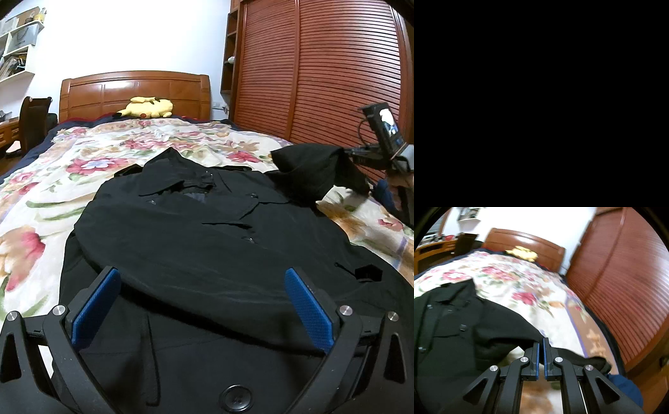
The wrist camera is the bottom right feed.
<question>what depth is point column 529, row 244 at</question>
<answer>Around 1.31m</answer>
<question>Distance, point column 554, row 269 to point column 529, row 244?</question>
<answer>Around 0.62m</answer>
<question>In this image, which is closer: point column 512, row 249 or point column 599, row 314?</question>
<answer>Point column 599, row 314</answer>
<question>Point column 527, row 259 is how far from the camera?</question>
<answer>Around 1.29m</answer>
<question>Work out how far point column 596, row 329 is from the camera's viewpoint.</question>
<answer>Around 0.48m</answer>
<question>Give me the range from the camera to point column 543, row 251.</question>
<answer>Around 1.42m</answer>
